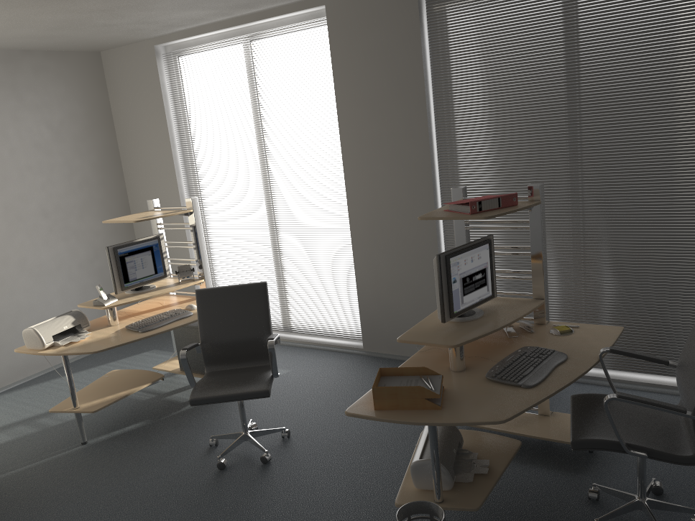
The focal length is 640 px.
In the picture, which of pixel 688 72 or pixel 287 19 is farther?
pixel 287 19

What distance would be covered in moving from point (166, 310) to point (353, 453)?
197 centimetres

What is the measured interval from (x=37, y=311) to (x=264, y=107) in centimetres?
290

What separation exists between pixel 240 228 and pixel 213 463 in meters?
2.66

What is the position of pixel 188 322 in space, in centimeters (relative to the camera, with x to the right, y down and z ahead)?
(-116, 45, 466)

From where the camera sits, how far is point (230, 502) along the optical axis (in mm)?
3621

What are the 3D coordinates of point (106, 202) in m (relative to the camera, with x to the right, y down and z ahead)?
(-2.52, -0.61, 6.63)

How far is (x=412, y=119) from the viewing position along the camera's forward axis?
486 cm

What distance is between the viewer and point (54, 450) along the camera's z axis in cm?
448

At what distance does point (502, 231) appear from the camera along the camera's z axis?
4.77 metres

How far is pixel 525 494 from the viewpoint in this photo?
3.40m

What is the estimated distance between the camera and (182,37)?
232 inches

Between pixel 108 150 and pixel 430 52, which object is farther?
pixel 108 150

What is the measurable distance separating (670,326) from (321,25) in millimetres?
3516

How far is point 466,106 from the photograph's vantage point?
468cm

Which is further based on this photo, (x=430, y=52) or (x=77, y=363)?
(x=77, y=363)

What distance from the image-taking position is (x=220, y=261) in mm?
6432

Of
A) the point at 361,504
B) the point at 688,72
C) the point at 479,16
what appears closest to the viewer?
the point at 361,504

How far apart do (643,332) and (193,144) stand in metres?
4.30

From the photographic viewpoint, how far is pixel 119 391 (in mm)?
4694

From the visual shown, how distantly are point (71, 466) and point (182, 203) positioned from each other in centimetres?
296

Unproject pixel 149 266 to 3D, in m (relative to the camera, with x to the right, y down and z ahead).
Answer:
(-1.59, 0.05, 5.10)

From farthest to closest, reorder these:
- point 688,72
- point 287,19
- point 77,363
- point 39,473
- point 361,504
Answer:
point 77,363 > point 287,19 > point 39,473 > point 688,72 > point 361,504
